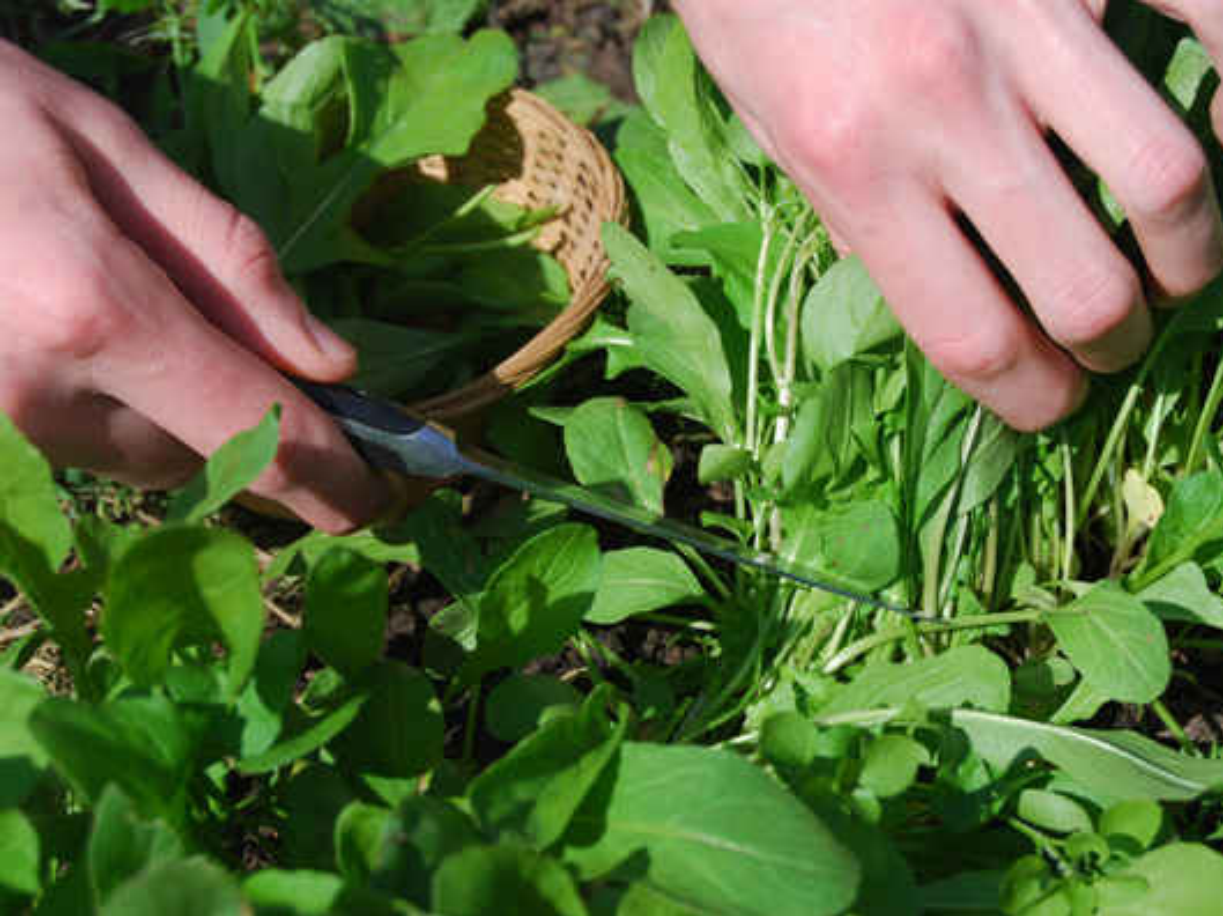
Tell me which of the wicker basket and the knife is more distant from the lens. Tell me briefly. The wicker basket, it's more distant.
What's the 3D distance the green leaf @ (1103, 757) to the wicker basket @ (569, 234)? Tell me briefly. I'd say 26.9 centimeters.
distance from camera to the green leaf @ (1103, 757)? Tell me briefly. Depth: 41.2 centimeters.
